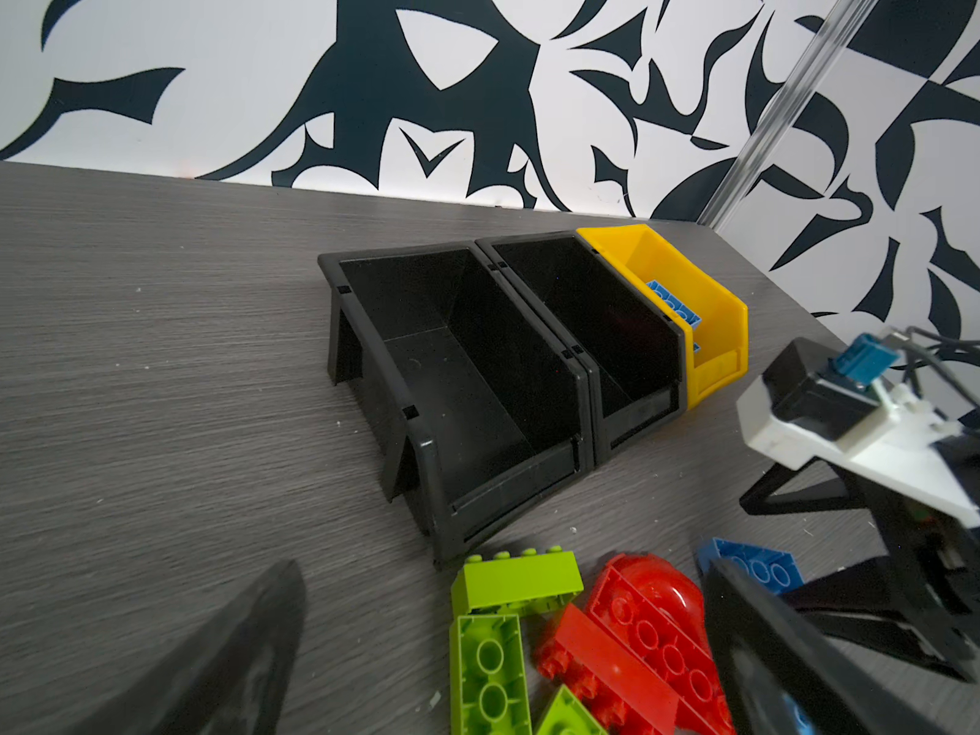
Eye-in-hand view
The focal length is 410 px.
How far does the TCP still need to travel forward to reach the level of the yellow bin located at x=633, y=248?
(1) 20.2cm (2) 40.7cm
2
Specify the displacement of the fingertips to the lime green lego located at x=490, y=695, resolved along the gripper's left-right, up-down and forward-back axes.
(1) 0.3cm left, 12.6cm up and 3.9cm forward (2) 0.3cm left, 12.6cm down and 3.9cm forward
2
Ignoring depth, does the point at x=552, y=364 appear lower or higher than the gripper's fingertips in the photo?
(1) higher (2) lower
1
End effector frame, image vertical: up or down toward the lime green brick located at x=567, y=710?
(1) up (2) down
2
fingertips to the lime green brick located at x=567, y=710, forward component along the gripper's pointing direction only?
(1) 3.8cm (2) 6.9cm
1
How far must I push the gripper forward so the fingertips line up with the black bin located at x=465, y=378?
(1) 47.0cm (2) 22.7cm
2
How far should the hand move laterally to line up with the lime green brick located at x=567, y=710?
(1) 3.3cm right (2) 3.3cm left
1
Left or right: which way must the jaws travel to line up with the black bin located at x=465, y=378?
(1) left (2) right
1
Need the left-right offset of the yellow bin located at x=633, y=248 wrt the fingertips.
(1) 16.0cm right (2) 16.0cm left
1
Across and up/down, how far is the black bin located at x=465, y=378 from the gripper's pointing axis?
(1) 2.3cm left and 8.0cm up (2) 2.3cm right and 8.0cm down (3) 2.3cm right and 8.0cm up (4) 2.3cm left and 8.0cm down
4
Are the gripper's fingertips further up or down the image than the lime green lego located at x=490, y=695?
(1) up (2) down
1
